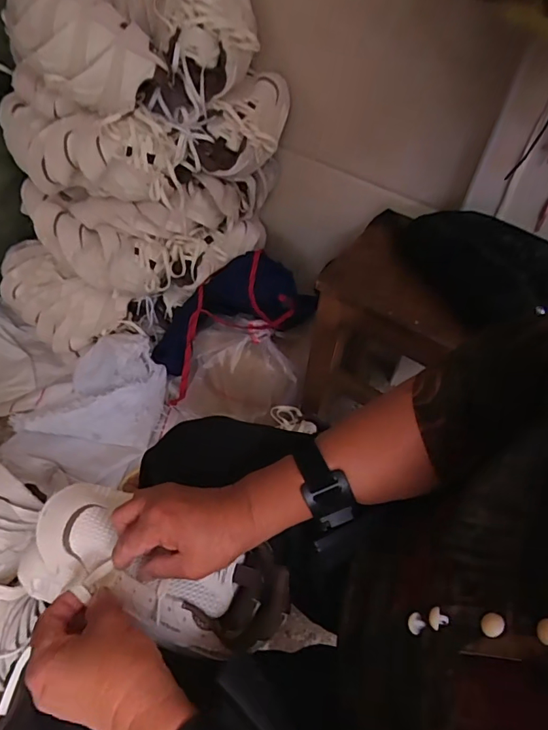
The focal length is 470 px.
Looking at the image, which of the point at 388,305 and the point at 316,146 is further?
the point at 316,146

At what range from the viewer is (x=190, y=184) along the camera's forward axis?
2.860ft

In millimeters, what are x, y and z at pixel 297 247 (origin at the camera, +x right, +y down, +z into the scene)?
(54, -281, 1177)

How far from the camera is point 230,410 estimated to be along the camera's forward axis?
2.983ft

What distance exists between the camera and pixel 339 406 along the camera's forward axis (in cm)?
101.6

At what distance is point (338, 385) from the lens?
78.2 centimetres

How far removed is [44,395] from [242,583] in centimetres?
79.4

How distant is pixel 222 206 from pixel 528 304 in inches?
22.34

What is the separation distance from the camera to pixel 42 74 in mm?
726

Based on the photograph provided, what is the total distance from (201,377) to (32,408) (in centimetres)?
40.1

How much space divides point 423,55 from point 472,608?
705mm

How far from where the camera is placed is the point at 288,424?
2.781ft

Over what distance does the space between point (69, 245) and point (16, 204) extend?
229 mm

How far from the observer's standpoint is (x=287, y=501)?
14.22 inches

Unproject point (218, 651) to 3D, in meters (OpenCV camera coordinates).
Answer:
(-0.045, 0.230, 0.359)

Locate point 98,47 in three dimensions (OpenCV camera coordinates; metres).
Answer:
(-0.255, -0.455, 0.708)

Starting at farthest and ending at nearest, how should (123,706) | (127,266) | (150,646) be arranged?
(127,266), (150,646), (123,706)

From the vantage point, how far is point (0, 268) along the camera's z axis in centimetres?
106.7

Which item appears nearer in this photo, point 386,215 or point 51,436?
point 386,215

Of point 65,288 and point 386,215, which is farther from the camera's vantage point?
point 65,288

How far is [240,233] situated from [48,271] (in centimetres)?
40.8

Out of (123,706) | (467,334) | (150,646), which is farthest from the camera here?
(467,334)

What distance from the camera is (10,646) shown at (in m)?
0.60
